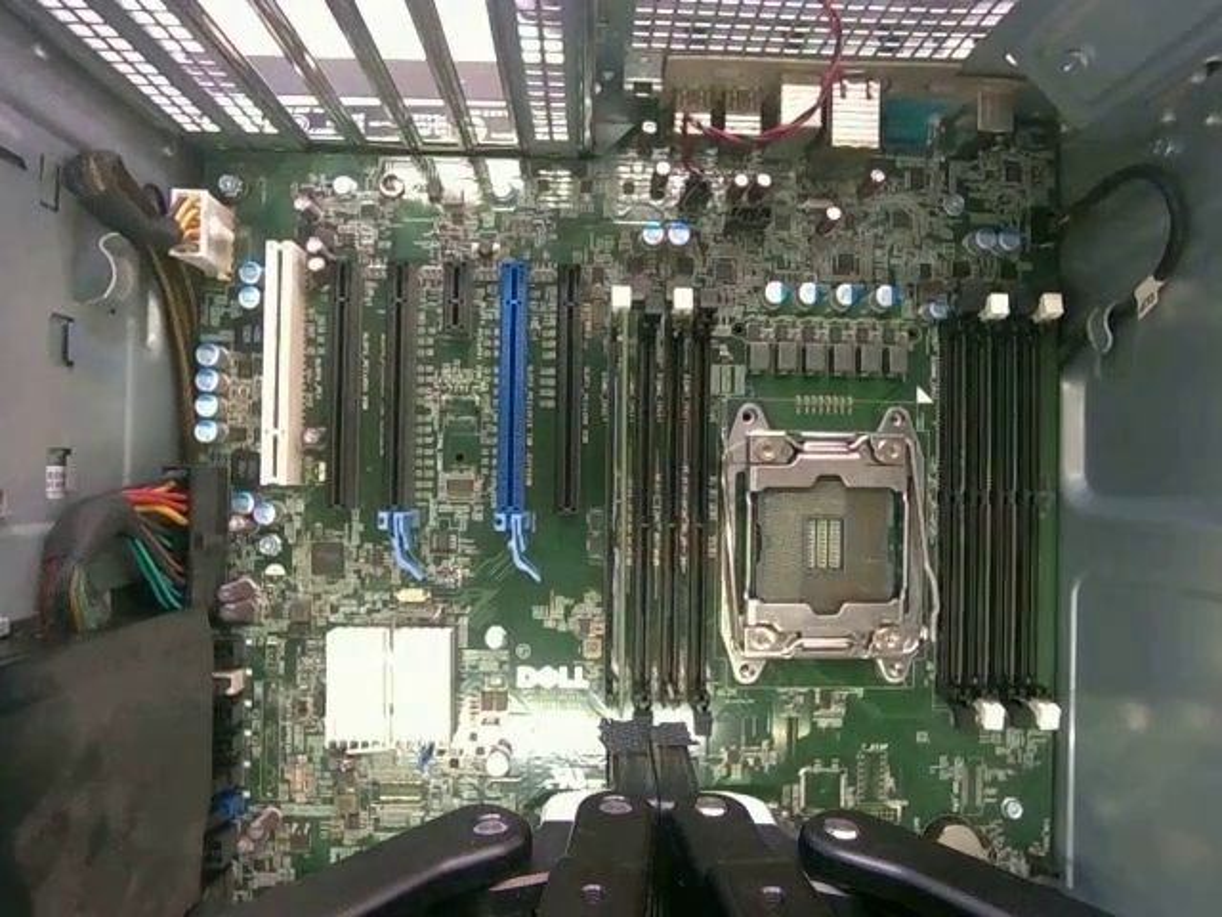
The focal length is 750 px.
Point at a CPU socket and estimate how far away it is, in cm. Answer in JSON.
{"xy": [825, 539], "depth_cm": 28.0}
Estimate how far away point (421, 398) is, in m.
0.279
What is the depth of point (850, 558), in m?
0.281
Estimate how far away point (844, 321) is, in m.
0.285
